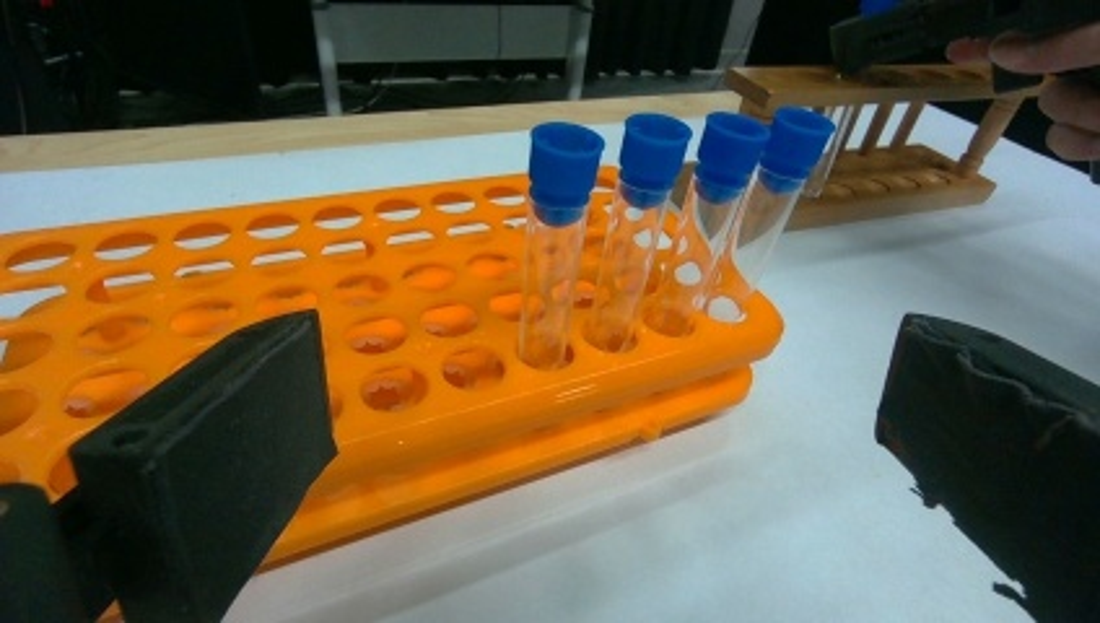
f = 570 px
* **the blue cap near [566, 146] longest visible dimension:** 1 inch
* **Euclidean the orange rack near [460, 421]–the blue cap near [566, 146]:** 3 inches
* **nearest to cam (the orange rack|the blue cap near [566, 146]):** The blue cap
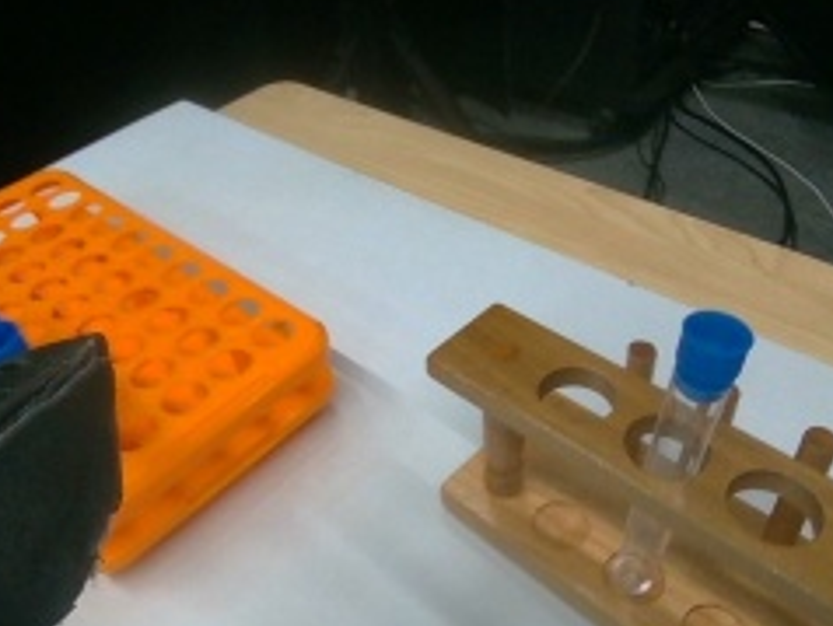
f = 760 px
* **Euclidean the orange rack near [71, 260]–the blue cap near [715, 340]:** 12 inches
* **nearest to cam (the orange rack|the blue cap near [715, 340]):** The blue cap
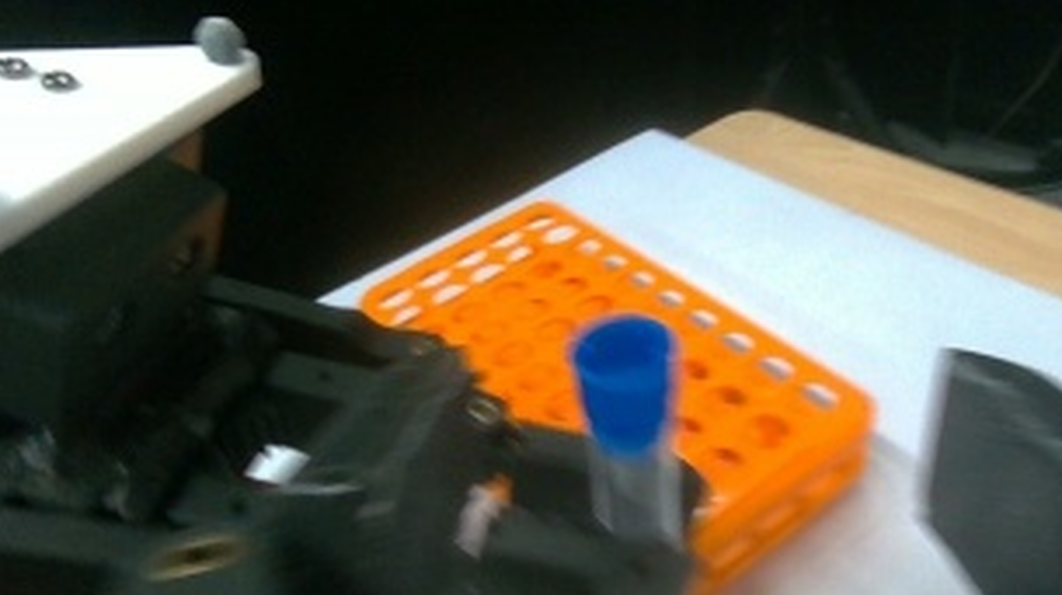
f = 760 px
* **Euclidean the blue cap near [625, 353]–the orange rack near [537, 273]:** 11 inches
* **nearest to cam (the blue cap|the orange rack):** The blue cap
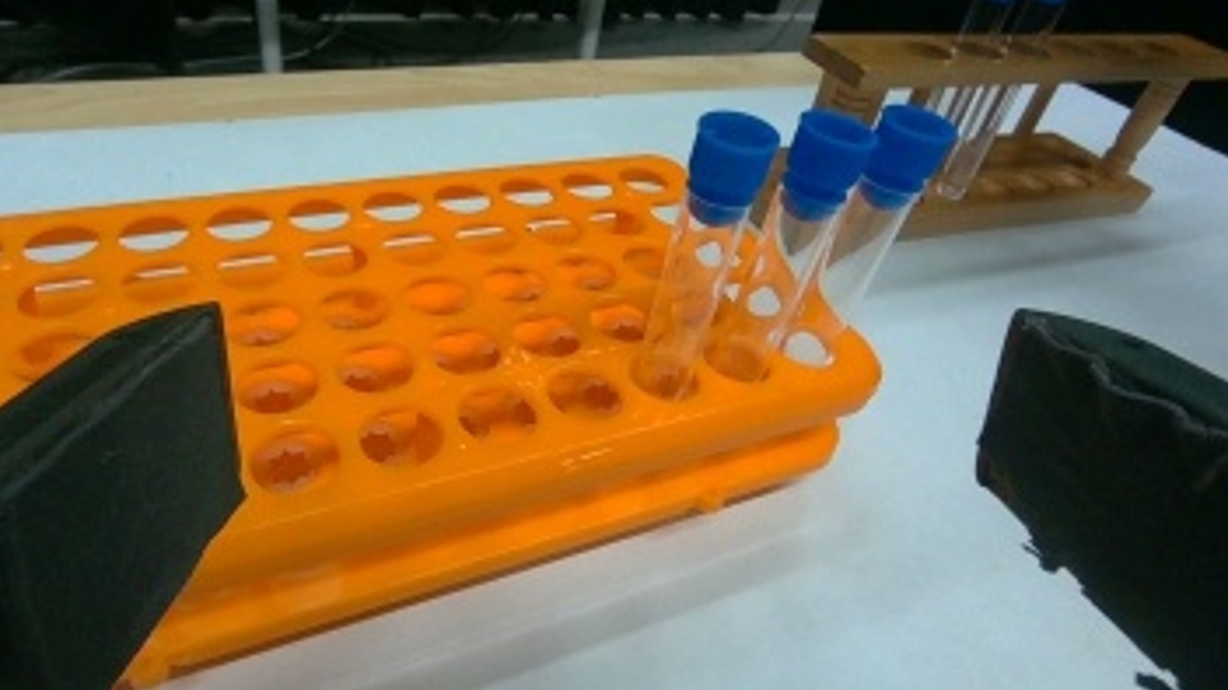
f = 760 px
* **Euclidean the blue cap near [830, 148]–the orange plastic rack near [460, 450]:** 4 inches
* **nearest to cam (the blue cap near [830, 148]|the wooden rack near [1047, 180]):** The blue cap
